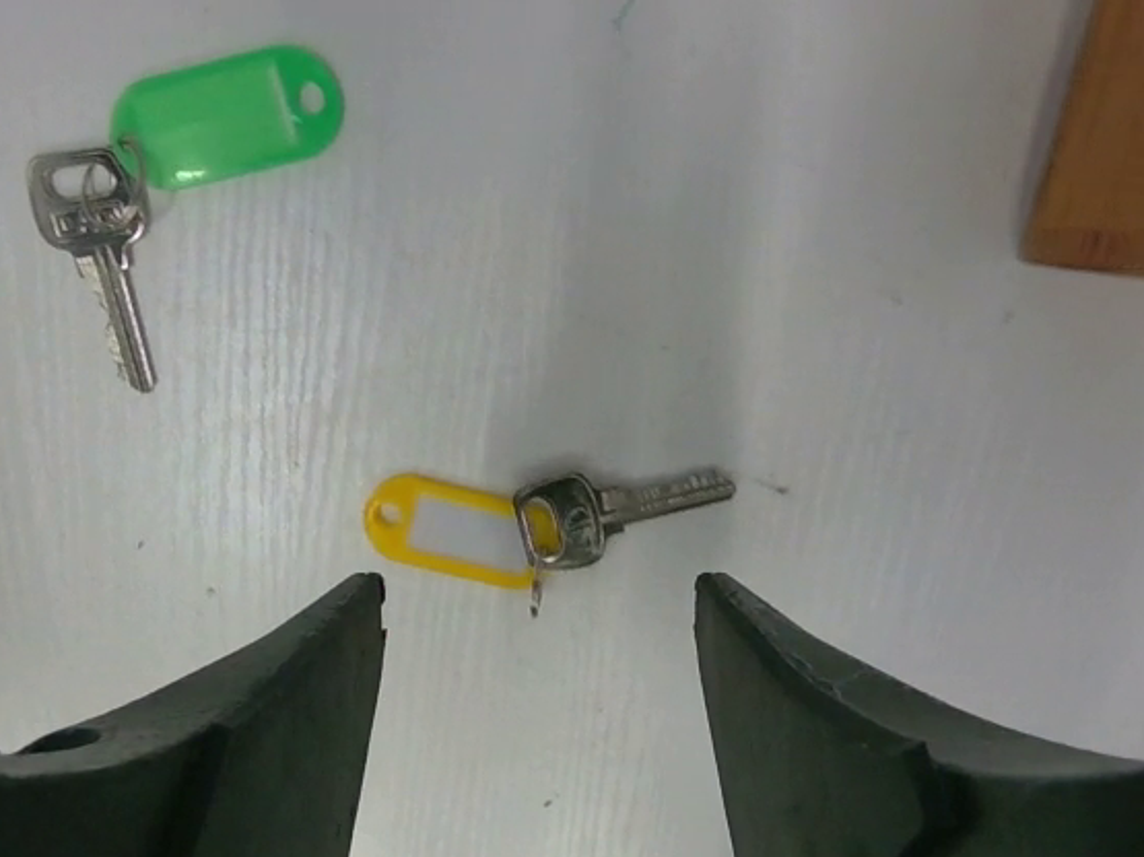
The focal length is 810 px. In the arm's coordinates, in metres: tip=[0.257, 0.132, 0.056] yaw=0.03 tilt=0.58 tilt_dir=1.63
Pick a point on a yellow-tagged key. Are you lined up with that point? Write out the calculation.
Yellow-tagged key: at (452, 530)
Spot straight below the gripper: (545, 510)
Error right in the image ≈ -0.022 m
Error up in the image ≈ -0.006 m
Image right, in the arm's axes = (cos(yaw), sin(yaw)) = (cos(0.03), sin(0.03)) = (1.000, 0.030)
Image up, in the arm's axes = (-sin(yaw), cos(yaw)) = (-0.030, 1.000)
Move = error right · image right + error up · image up = -0.022 · (1.000, 0.030) + (-0.006) · (-0.030, 1.000) = (-0.022, -0.007) m
New position = tip + move = (0.257, 0.132) + (-0.022, -0.007) = (0.235, 0.125) m
Distance to move = √((-0.022)² + (-0.007)²) = 0.023 m
Lined up (within 0.02 m)? 0.023 ≥ 0.02, so no
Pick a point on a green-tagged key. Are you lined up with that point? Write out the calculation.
Green-tagged key: at (250, 112)
Spot straight below the gripper: (545, 510)
Error right in the image ≈ -0.060 m
Error up in the image ≈ 0.086 m
Image right, in the arm's axes = (cos(yaw), sin(yaw)) = (cos(0.03), sin(0.03)) = (1.000, 0.030)
Image up, in the arm's axes = (-sin(yaw), cos(yaw)) = (-0.030, 1.000)
Move = error right · image right + error up · image up = -0.060 · (1.000, 0.030) + 0.086 · (-0.030, 1.000) = (-0.063, 0.084) m
New position = tip + move = (0.257, 0.132) + (-0.063, 0.084) = (0.194, 0.216) m
Distance to move = √((-0.063)² + 0.084²) = 0.105 m
Lined up (within 0.02 m)? 0.105 ≥ 0.02, so no
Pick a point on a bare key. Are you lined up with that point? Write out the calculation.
Bare key: at (89, 225)
Spot straight below the gripper: (545, 510)
Error right in the image ≈ -0.099 m
Error up in the image ≈ 0.064 m
Image right, in the arm's axes = (cos(yaw), sin(yaw)) = (cos(0.03), sin(0.03)) = (1.000, 0.030)
Image up, in the arm's axes = (-sin(yaw), cos(yaw)) = (-0.030, 1.000)
Move = error right · image right + error up · image up = -0.099 · (1.000, 0.030) + 0.064 · (-0.030, 1.000) = (-0.101, 0.061) m
New position = tip + move = (0.257, 0.132) + (-0.101, 0.061) = (0.156, 0.193) m
Distance to move = √((-0.101)² + 0.061²) = 0.118 m
Lined up (within 0.02 m)? 0.118 ≥ 0.02, so no
